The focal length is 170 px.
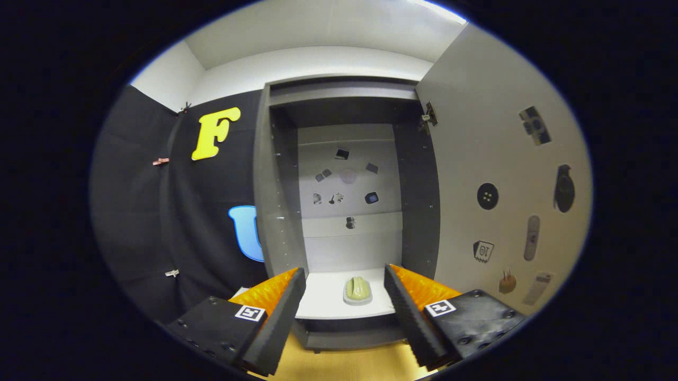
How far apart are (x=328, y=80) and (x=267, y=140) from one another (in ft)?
0.69

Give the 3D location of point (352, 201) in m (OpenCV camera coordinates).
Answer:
(0.030, 0.017, 0.580)

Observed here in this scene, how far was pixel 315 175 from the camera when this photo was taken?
1.896ft

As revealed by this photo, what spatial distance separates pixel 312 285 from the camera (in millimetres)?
470

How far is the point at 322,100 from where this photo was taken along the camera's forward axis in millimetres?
324

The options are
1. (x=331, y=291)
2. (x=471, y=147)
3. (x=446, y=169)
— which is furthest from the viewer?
(x=331, y=291)

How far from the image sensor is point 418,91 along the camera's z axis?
1.006 ft

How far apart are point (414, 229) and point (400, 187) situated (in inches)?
7.39

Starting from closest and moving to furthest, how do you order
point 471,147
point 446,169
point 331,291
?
point 471,147
point 446,169
point 331,291

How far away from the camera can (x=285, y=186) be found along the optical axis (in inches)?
16.65

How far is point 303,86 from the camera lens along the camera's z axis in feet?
1.01

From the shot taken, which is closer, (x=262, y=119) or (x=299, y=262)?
(x=262, y=119)

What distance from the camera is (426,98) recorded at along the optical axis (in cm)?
28.3

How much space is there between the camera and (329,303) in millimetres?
370

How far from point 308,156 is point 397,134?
32.2 centimetres

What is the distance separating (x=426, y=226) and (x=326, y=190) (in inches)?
13.48

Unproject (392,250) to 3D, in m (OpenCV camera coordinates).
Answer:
(0.175, 0.218, 0.578)

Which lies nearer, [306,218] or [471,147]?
[471,147]

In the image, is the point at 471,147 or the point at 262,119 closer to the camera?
the point at 471,147

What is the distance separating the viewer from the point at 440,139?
0.900 feet

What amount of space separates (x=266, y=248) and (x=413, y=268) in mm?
425

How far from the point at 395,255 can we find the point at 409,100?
565 millimetres

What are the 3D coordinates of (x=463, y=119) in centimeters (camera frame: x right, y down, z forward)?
(18.5, -13.7, 19.3)
